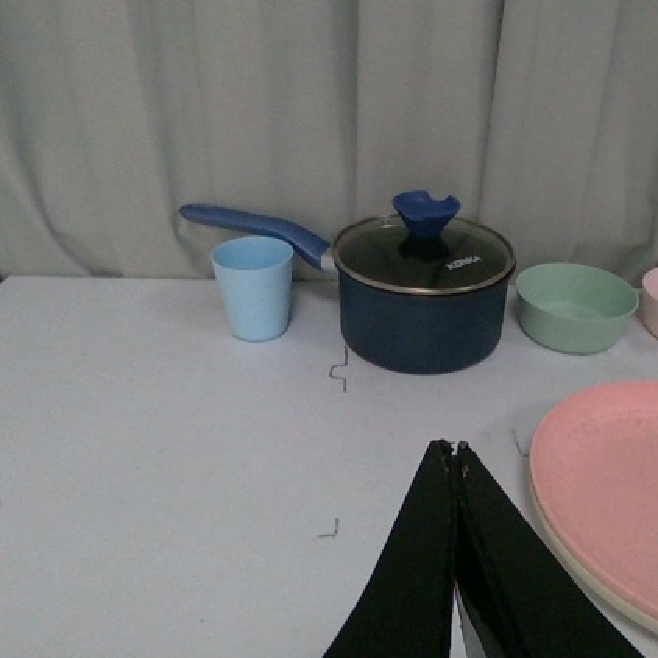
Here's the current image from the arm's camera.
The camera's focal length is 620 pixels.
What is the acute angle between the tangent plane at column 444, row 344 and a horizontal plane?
84°
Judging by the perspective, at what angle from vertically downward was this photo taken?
58°
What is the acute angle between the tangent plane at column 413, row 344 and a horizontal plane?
84°
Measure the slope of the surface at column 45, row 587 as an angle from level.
0°
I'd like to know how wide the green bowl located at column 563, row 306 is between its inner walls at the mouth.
11.2cm
